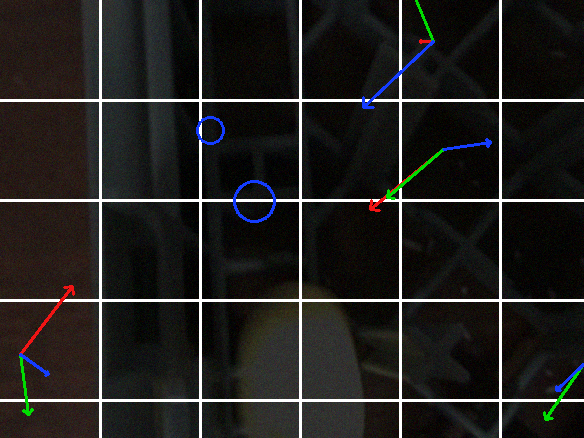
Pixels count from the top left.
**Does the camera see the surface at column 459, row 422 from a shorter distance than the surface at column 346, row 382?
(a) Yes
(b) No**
b

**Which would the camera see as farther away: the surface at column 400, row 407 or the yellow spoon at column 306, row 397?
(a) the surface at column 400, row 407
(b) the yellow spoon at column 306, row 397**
a

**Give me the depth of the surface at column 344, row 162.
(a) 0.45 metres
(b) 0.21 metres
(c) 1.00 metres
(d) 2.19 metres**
b

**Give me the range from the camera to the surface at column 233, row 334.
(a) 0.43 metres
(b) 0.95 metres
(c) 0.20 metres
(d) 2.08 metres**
c

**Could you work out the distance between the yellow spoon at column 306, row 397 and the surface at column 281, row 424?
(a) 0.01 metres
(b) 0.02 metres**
a

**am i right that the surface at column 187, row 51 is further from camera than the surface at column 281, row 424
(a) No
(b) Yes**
b

